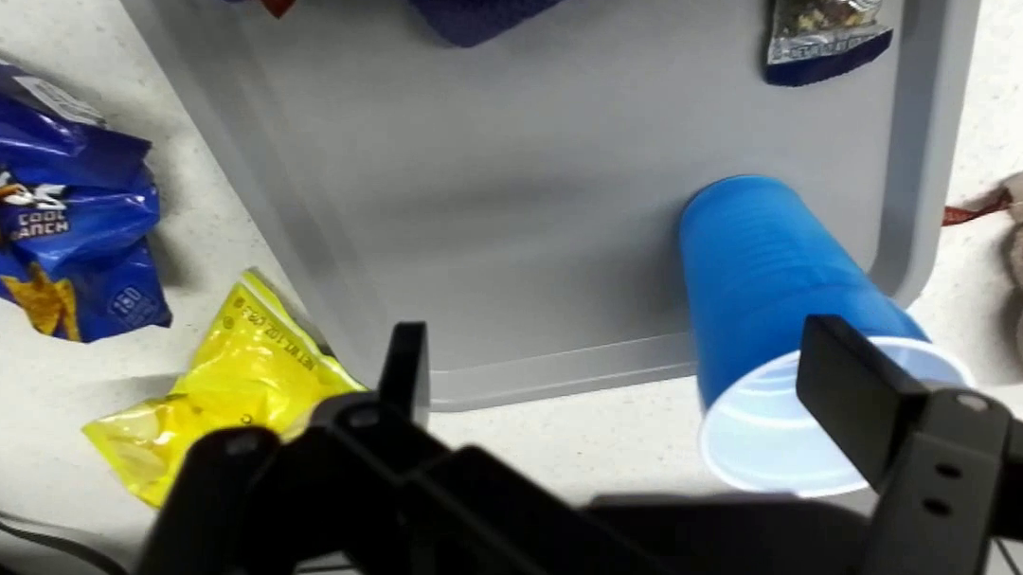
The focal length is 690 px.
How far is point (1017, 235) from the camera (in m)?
0.33
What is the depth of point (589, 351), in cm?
39.4
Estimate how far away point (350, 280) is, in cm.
36.5
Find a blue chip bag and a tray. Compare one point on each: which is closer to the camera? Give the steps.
Blue chip bag: at (38, 179), depth ≈ 27.8 cm
Tray: at (467, 179), depth ≈ 32.3 cm
Compare the depths: 27.8 < 32.3
Closer to the camera: blue chip bag
